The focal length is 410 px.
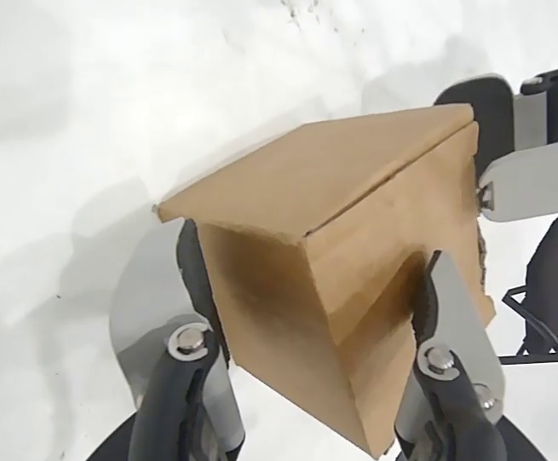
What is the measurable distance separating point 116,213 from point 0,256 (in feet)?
0.117

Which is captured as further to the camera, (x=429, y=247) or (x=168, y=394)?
(x=429, y=247)

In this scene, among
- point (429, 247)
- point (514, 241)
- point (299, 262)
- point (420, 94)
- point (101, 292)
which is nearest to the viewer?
point (299, 262)

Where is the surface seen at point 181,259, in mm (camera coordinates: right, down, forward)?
(-23, 7, 100)

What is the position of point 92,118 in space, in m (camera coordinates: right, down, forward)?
(-0.059, -0.035, 0.135)

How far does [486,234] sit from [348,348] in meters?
0.262

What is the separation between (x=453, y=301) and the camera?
3.98 inches

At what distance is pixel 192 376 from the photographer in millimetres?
79

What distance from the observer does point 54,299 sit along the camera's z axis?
0.439ft

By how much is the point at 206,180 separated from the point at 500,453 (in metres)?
0.127

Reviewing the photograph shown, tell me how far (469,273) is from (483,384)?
6.3 cm

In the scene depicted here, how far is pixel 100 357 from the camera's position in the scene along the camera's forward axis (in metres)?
0.145

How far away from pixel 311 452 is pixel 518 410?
122.19 inches

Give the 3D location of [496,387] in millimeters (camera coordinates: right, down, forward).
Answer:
(46, 33, 80)

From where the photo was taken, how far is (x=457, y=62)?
258 mm

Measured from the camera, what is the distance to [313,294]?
97 millimetres

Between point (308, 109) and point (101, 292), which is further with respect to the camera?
point (308, 109)

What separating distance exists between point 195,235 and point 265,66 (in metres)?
0.094

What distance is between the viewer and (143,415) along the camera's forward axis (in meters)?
0.072

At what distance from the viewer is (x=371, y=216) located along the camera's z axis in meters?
0.103

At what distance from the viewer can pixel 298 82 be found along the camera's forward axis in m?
0.183

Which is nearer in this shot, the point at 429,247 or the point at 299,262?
the point at 299,262

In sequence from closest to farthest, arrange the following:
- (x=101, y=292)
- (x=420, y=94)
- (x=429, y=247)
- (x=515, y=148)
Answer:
(x=429, y=247) → (x=101, y=292) → (x=515, y=148) → (x=420, y=94)
